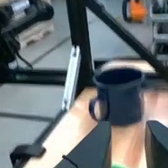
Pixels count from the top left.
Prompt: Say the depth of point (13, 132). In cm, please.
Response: 217

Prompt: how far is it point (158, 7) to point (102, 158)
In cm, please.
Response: 222

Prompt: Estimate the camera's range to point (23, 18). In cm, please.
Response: 84

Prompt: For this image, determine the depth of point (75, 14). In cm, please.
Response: 66

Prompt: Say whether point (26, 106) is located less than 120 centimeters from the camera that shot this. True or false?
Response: False.

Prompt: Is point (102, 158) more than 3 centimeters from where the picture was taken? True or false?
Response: True.

